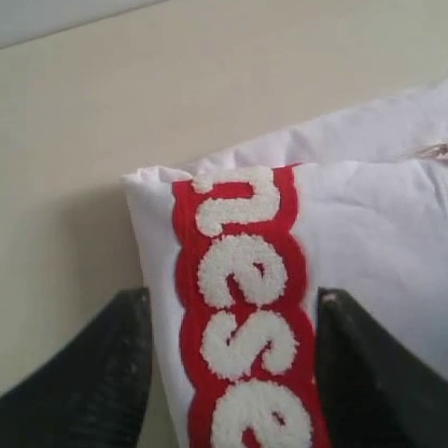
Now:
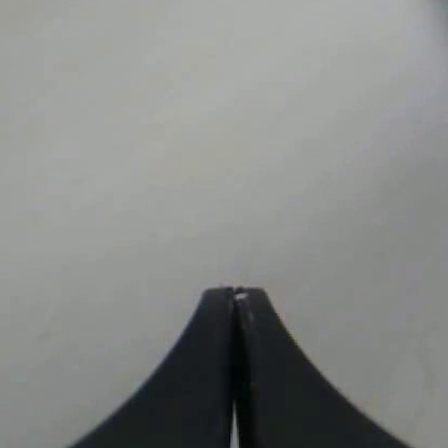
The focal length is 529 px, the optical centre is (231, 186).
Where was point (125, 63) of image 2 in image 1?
[232, 128]
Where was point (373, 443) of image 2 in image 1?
on the gripper
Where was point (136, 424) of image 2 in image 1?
on the gripper
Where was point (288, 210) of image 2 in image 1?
hidden
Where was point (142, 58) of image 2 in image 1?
[249, 130]
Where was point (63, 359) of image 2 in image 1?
hidden
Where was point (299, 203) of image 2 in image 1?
hidden
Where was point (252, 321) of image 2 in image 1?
on the gripper
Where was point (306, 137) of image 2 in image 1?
[382, 264]
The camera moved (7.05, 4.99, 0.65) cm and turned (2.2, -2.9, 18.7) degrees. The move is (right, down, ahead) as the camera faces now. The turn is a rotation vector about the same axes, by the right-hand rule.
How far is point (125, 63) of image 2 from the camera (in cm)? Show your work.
Match in image 1: (232, 128)
Lens distortion: small
Without the rotation = (232, 128) rotated by (-2.2, 2.9, -18.7) degrees = (243, 147)
Parallax in x = 243 - 125 = 118 px
Pixels from centre = 243 - 231 = 12 px
Depth = (focal length × move right - pixels from centre × move ahead) / parallax = (529 × 7.05 - 12 × 0.65) / 118 = (3729.45 - 7.8) / 118 = 3721.65 / 118 = 31.5 cm
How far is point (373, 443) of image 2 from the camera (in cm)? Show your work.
Match in image 1: it moves with the camera, so can't triangulate
Depth ≈ 6.3 cm
